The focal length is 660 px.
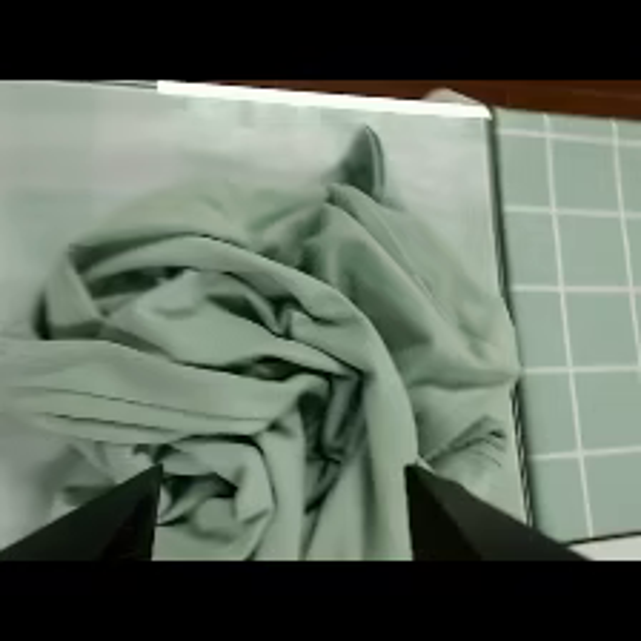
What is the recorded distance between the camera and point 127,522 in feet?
0.525

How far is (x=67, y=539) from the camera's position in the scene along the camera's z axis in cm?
13.9

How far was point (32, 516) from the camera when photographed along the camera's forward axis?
1.046 feet

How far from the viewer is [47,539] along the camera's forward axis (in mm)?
140

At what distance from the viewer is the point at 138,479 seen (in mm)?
180

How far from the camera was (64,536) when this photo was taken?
141 mm

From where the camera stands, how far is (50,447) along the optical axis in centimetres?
32.4

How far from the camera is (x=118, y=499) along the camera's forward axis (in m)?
0.164
